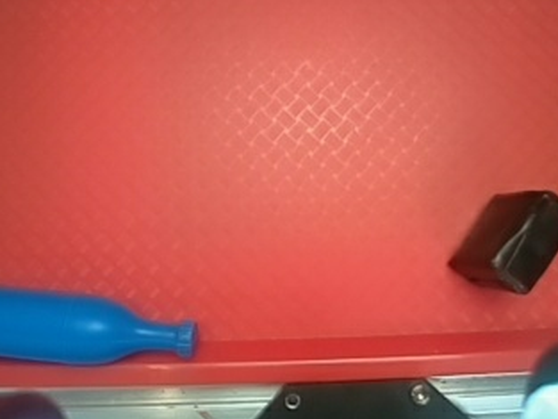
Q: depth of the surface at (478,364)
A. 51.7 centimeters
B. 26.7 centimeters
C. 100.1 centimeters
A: B
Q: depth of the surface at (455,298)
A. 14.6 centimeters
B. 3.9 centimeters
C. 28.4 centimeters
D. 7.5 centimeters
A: C
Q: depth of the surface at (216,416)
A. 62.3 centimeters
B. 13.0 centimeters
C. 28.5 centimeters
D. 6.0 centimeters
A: C
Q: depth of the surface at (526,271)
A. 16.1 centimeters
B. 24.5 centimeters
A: B
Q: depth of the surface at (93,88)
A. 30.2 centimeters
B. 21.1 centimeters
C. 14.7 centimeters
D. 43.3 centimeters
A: A
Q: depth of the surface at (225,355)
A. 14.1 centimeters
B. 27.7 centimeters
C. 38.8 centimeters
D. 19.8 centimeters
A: B
